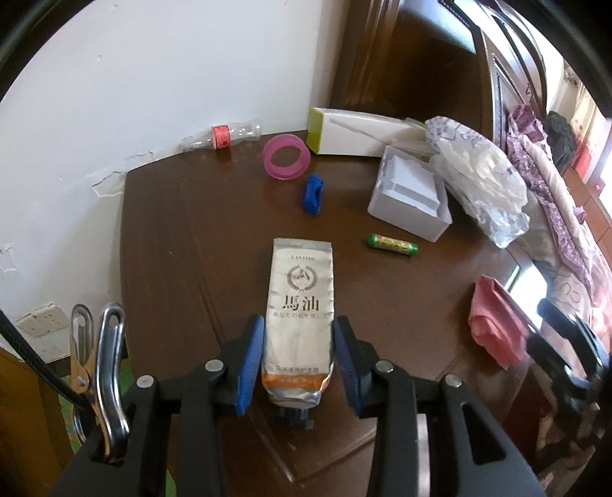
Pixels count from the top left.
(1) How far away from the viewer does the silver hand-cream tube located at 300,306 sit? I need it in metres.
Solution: 0.126 m
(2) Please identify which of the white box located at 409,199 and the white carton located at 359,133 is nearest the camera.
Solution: the white box
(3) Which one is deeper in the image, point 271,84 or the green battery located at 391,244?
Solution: point 271,84
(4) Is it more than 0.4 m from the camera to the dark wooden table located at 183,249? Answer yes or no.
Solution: no
